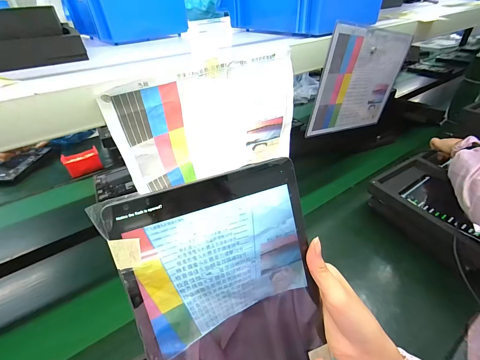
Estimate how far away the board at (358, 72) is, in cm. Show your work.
Edges: (305, 137), (411, 35)
Physical span ≈ 34.2 cm
Apparent span = √((411 − 305)² + (137 − 35)²) = 147 px
Focal length ≈ 250 px
Distance = focal length × physical span ÷ apparent span = 250 × 34.2 ÷ 147 = 58.2 cm
